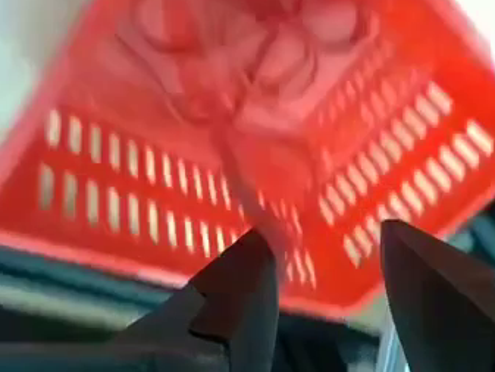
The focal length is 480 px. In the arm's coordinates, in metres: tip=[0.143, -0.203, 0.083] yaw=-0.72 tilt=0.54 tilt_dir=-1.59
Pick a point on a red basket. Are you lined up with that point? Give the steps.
Red basket: pixel (273, 34)
Where the gripper would land: (224, 62)
Gap right in the image ≈ 0.018 m
Gap up in the image ≈ 0.007 m
Image right, in the arm's axes = (cos(yaw), sin(yaw)) = (cos(-0.72), sin(-0.72)) = (0.752, -0.659)
Image up, in the arm's axes = (-sin(yaw), cos(yaw)) = (0.659, 0.752)
Move = gap right × image right + gap up × image up = 0.018 × (0.752, -0.659) + 0.007 × (0.659, 0.752) = (0.018, -0.007) m
Target = tip + move = (0.143, -0.203) + (0.018, -0.007) = (0.161, -0.210) m
Length of the move = √(0.018² + (-0.007)²) = 0.019 m
Lined up (within 0.02 m)? 0.019 < 0.02, so yes
